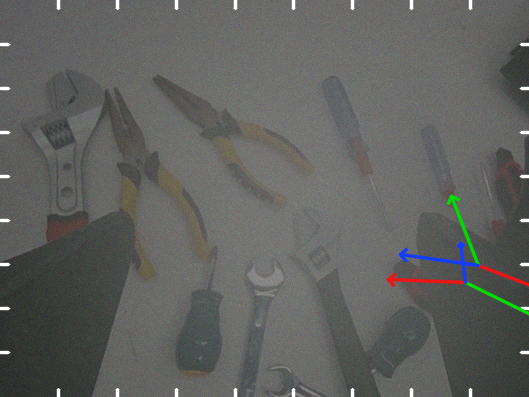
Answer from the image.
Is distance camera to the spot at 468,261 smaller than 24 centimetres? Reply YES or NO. YES
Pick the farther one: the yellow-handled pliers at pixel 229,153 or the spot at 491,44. spot at 491,44
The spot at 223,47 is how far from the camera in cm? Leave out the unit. 44.4
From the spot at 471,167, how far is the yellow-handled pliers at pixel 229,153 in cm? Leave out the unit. 24.9
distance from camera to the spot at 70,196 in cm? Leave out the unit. 37.2
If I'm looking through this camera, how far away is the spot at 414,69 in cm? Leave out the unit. 48.7
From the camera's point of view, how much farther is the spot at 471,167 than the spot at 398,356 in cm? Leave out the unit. 9.0
